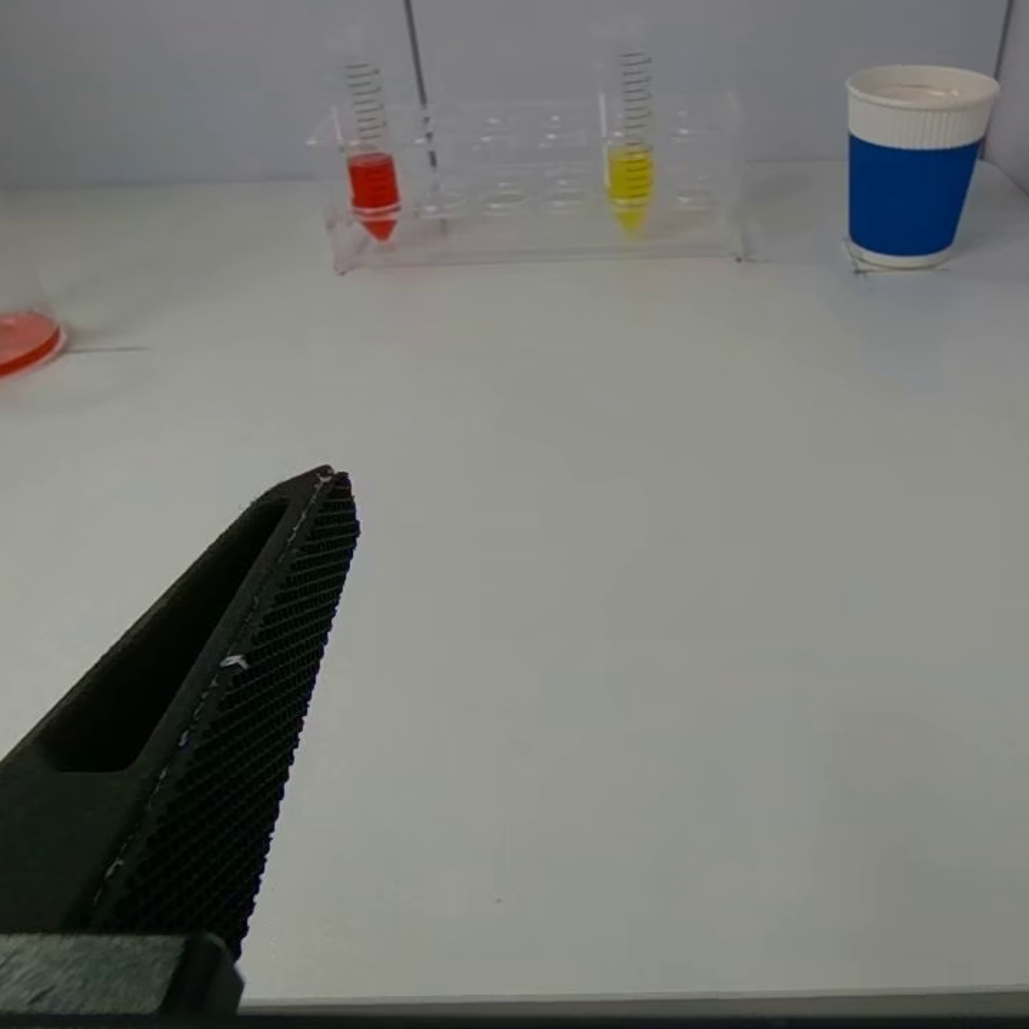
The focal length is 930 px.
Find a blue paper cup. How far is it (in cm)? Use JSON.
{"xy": [922, 105], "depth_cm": 45.5}
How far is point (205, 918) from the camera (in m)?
0.081
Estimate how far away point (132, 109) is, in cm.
65.2
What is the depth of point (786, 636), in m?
0.299
